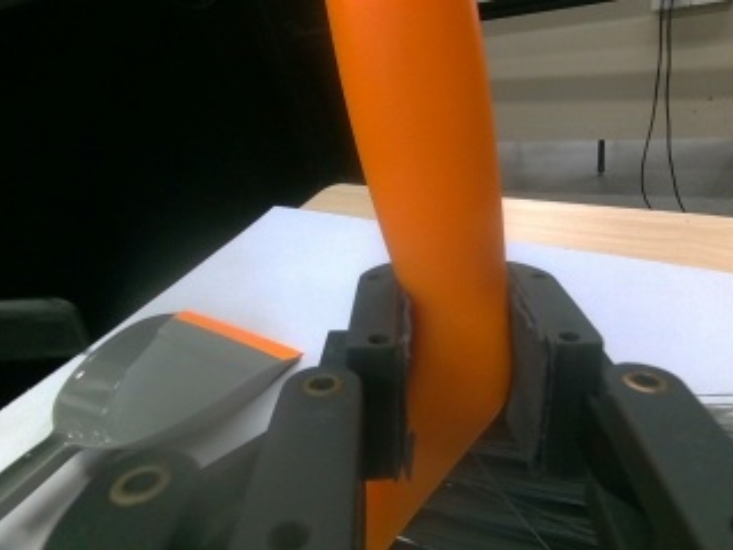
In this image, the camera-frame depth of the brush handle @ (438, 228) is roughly 8 cm.
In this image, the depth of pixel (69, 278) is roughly 100 cm.
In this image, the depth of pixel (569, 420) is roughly 7 cm.
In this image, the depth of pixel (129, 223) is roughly 110 cm.
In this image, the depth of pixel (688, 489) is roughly 5 cm.
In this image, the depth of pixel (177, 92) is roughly 121 cm.
